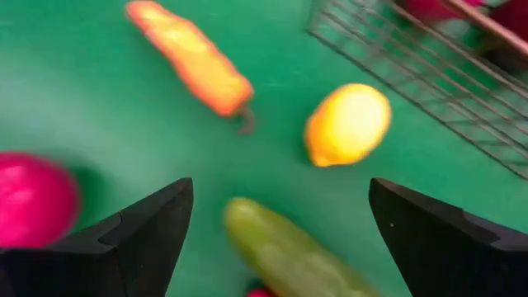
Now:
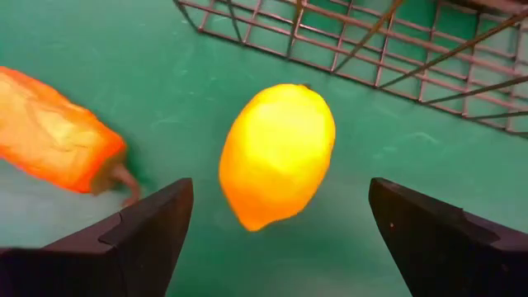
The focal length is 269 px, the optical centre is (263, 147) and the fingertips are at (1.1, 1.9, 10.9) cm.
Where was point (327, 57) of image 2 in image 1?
[390, 74]
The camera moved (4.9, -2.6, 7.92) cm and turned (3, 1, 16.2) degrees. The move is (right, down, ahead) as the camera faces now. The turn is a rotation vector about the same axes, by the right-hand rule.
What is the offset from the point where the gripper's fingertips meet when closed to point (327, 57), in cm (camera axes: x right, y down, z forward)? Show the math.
Same point in image 1: (390, 74)
Lens distortion: small
Corrected for the turn = (390, 74) rotated by (-3, -1, -16.2) degrees = (360, 58)
Parallax in x = 360 - 327 = 33 px
Pixels from centre = 360 - 263 = 97 px
Depth = (focal length * move right - pixels from centre * move ahead) / parallax = (269 * 4.9 - 97 * 7.92) / 33 = (1318.1 - 768.24) / 33 = 549.86 / 33 = 16.7 cm
Right of the camera = (x - centre x) * depth / focal length = (327 - 263) * 16.7 / 269 = 4.0 cm
Down from the camera = (y - centre y) * depth / focal length = (57 - 147) * 16.7 / 269 = -5.6 cm
From the fingertips = (right, down, depth) - fingertips = (4.0, -5.6, 16.7) - (1.1, 1.9, 10.9) = (2.9, -7.5, 5.8) cm
Is that point where the fingertips would close? no
